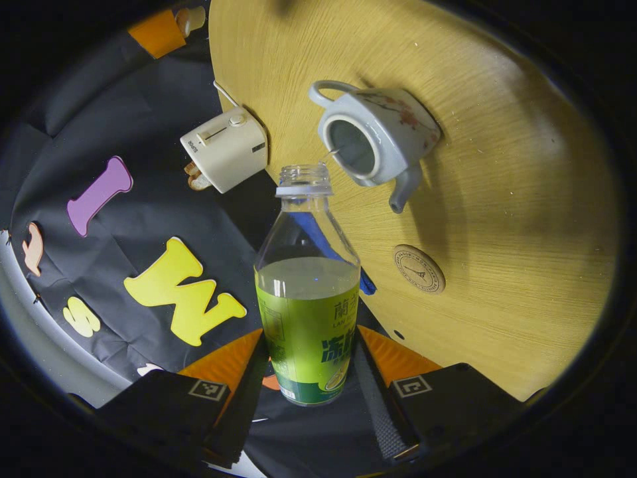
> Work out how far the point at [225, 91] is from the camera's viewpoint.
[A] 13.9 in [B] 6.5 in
[A]
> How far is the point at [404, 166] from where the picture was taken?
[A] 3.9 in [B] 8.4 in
[A]
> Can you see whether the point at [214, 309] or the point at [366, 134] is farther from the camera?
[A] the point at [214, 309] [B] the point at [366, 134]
[A]
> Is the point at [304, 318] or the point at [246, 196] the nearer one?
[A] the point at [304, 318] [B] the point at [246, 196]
[A]
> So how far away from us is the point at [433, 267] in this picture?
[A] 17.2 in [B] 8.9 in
[B]
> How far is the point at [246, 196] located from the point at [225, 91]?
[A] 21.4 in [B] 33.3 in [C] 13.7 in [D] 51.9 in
[C]
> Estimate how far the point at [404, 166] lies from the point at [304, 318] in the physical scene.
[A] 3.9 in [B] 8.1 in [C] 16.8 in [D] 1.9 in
[A]
